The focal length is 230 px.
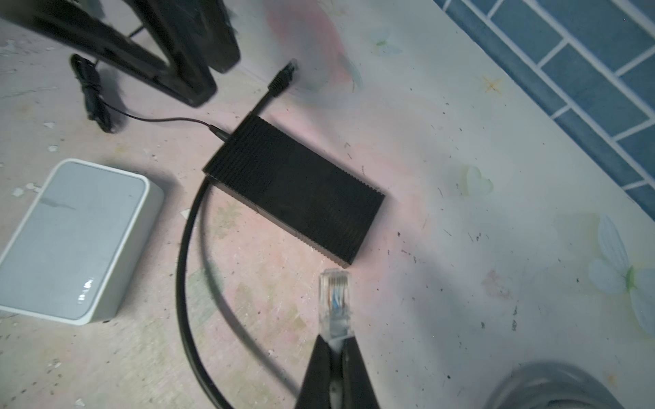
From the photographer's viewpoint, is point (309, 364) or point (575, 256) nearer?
point (309, 364)

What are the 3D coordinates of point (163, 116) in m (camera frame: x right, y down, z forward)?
(-0.164, -0.088, 0.222)

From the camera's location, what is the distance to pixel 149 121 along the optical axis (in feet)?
0.710

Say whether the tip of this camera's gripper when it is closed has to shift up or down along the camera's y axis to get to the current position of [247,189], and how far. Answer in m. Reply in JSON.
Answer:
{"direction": "up", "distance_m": 0.069}

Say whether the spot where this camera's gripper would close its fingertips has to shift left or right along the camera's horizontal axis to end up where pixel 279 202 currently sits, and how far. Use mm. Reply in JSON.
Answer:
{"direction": "left", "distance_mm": 43}

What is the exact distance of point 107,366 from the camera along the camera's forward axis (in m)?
0.166

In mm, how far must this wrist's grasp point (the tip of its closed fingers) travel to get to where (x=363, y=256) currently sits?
124

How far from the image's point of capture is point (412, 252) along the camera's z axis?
0.222 m

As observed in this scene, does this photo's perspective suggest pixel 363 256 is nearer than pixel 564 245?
Yes

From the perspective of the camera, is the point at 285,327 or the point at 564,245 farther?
the point at 564,245

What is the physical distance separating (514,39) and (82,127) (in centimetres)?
50.8

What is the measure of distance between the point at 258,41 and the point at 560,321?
420 mm

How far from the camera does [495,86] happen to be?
0.978 feet

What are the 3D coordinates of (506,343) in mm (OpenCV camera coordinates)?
(160, 111, 212)

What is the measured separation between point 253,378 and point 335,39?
13.36 inches

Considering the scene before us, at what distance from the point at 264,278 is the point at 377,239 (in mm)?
107

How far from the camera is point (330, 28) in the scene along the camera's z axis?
0.932 feet

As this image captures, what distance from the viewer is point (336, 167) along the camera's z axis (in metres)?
0.205

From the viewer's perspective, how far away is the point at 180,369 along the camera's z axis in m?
0.172

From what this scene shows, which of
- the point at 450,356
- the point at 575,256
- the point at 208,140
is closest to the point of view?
the point at 450,356

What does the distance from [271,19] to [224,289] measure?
28.7cm

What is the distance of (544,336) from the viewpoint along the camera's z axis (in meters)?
0.219

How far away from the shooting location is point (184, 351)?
175mm

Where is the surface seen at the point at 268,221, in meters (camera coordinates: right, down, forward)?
(-0.059, 0.007, 0.211)

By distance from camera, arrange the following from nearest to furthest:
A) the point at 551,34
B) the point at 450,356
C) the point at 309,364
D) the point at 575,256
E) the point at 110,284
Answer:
the point at 309,364 → the point at 110,284 → the point at 450,356 → the point at 575,256 → the point at 551,34

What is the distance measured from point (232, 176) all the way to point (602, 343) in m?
0.381

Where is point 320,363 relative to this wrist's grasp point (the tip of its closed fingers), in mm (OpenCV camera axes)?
(-3, -4, -18)
